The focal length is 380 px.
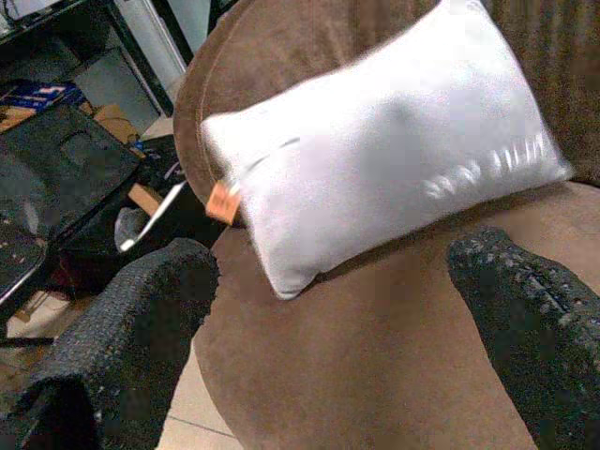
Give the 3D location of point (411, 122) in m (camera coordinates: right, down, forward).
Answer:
(0.120, -0.107, 0.395)

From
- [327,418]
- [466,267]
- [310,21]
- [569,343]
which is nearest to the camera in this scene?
[569,343]

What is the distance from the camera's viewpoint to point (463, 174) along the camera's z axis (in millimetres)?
410

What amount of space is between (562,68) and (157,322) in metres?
0.533

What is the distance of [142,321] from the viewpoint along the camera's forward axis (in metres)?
0.068

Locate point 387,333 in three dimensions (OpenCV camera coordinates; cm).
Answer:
(9.5, 11.6, 39.6)

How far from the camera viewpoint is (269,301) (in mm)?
497

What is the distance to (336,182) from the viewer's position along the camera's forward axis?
414 mm

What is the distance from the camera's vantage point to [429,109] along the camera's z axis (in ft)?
1.290

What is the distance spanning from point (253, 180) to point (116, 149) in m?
1.095

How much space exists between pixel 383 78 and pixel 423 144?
0.279 feet

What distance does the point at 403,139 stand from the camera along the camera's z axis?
1.311 feet

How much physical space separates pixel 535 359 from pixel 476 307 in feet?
0.078

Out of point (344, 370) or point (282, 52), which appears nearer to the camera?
point (344, 370)

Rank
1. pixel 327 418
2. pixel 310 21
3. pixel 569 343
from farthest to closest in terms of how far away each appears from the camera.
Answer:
pixel 310 21, pixel 327 418, pixel 569 343

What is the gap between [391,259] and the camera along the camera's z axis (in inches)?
18.49

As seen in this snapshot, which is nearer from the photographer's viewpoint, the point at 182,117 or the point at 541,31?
the point at 541,31

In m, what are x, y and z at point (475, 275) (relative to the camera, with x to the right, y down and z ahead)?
(0.044, 0.013, 0.093)

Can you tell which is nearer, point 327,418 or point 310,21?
point 327,418

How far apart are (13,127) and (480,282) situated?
4.477 feet

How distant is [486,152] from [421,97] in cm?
9.2

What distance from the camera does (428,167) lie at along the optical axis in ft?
1.337

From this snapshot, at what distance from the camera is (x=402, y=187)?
413 millimetres
